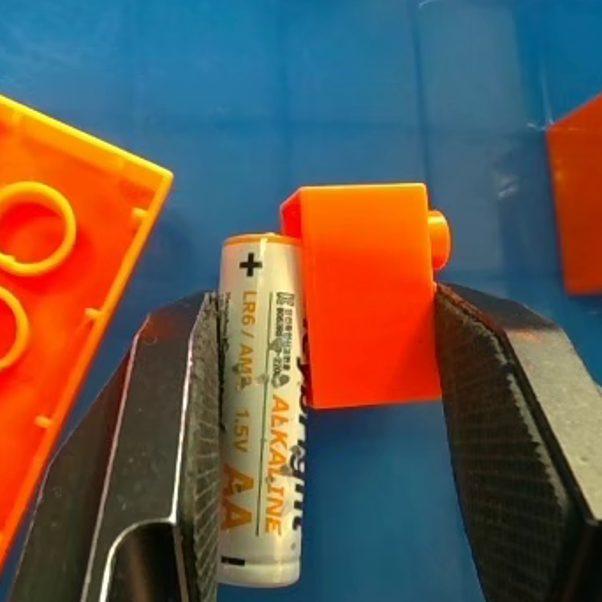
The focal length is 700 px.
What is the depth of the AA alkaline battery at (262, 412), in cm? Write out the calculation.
True size: about 4.7 cm
Endpoints: (262, 234), (262, 587)
Size in the image = 587 - 234 = 353 px
Distance = focal length * true size / size in the image = 700 * 4.7 / 353 = 9.3 cm
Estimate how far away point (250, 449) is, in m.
0.092
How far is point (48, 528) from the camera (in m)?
0.061
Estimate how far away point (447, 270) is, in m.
0.127
